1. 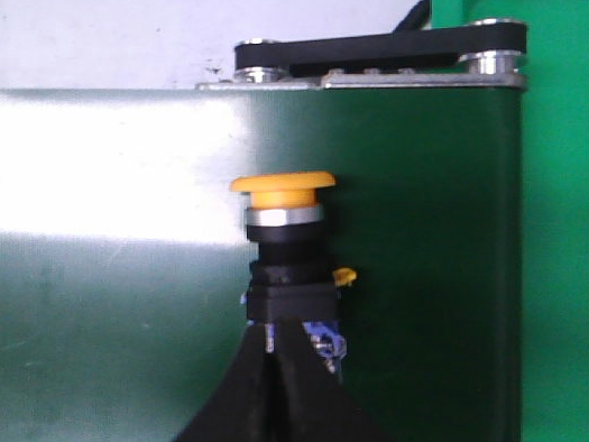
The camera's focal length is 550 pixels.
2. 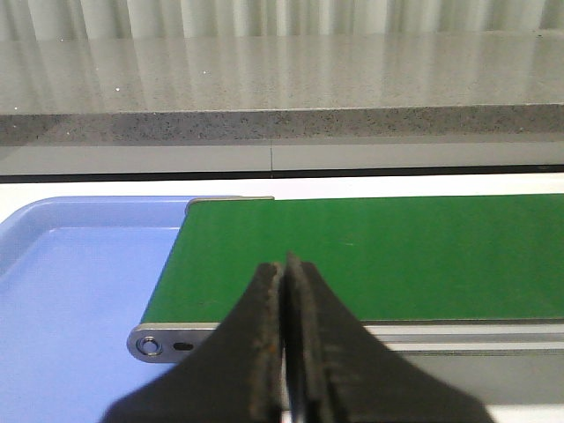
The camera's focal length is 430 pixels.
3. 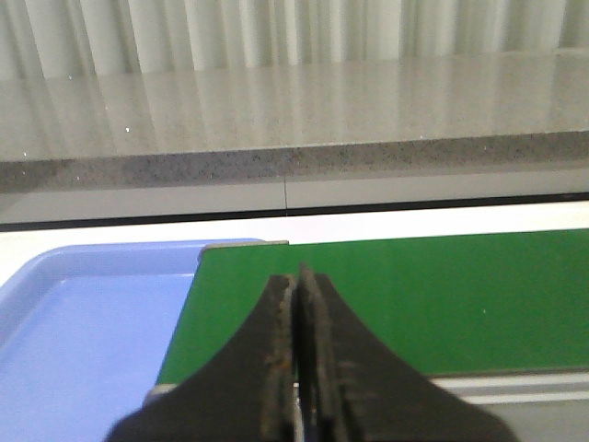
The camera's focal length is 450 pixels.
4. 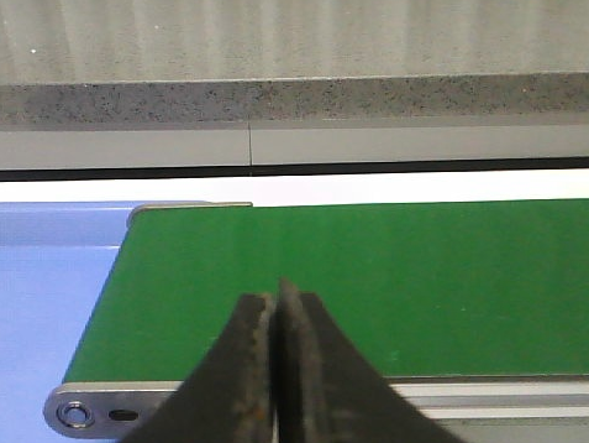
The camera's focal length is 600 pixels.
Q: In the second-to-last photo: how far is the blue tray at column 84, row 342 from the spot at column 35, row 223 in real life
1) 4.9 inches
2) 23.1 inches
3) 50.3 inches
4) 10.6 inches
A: 4
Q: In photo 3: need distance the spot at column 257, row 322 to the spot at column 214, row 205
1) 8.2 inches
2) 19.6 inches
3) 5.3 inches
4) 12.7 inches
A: 2
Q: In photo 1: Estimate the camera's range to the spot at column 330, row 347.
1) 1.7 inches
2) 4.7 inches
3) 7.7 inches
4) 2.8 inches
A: 3
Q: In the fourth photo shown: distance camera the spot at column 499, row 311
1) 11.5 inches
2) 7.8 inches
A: 1
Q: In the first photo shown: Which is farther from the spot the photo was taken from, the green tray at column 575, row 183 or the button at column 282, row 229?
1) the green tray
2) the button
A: 1
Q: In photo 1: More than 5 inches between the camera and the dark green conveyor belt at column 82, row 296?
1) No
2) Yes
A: 2
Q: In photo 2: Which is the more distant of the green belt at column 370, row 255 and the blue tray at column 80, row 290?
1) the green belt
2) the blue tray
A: 2
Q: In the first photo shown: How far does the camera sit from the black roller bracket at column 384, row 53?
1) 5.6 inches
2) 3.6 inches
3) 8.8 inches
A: 3
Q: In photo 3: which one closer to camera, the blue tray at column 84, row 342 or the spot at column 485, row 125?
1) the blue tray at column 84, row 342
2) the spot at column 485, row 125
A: 1
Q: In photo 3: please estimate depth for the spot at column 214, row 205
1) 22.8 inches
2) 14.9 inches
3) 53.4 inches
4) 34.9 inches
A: 1
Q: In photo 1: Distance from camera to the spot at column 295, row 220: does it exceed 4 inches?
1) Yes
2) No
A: 1
